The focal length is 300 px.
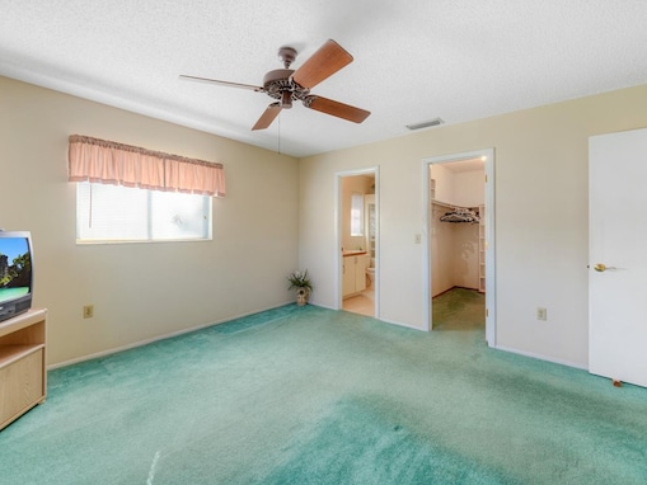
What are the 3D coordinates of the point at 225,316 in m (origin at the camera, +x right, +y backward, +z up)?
(-1.37, -4.07, -1.02)

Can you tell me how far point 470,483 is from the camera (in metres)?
1.57

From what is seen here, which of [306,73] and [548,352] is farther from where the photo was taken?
[548,352]

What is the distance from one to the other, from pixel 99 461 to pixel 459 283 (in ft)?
21.5

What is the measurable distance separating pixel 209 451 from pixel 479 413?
1.81 meters

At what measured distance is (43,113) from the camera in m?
2.49

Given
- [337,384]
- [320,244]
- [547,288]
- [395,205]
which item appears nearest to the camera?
[337,384]

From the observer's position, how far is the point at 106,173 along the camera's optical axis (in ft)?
9.19

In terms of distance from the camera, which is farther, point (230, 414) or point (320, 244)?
point (320, 244)

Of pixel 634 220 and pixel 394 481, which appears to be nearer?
pixel 394 481

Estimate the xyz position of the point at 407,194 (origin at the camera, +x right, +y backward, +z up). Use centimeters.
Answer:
(110, -398, 64)

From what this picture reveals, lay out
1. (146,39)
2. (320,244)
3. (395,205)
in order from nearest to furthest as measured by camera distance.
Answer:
(146,39) → (395,205) → (320,244)

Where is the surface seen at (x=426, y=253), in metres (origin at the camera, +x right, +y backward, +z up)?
(1.30, -3.85, -0.13)

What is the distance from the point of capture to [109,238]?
3.02 meters

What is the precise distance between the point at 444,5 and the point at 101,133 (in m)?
3.16

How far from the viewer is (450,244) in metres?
6.50

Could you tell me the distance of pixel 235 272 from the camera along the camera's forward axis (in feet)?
13.8

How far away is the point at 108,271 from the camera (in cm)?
294

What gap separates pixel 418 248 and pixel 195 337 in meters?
2.99

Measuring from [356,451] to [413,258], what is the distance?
2.61m

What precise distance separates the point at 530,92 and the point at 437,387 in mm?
2746

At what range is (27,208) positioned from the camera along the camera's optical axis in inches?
95.8

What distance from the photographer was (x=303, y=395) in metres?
2.32
